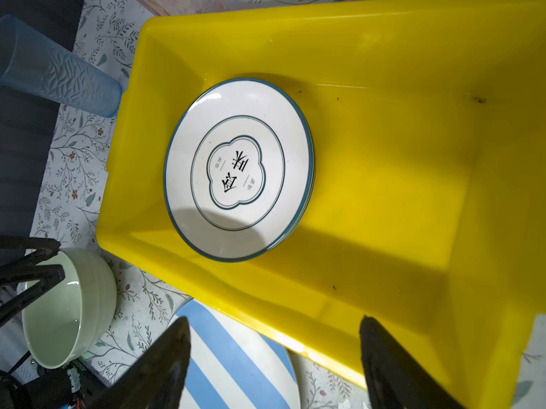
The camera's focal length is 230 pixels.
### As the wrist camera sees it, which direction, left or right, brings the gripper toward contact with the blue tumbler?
Left.

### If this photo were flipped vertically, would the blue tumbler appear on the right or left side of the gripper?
Left.

